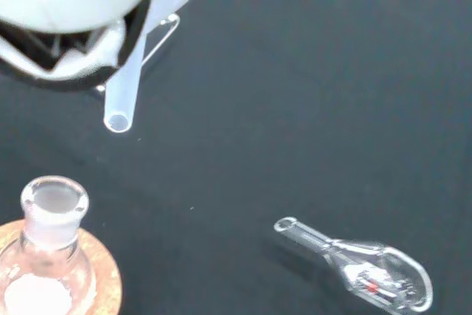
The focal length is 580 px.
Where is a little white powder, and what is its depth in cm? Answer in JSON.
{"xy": [38, 301], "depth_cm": 27.2}
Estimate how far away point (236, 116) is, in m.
0.426
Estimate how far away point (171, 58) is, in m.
0.437
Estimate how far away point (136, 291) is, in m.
0.333
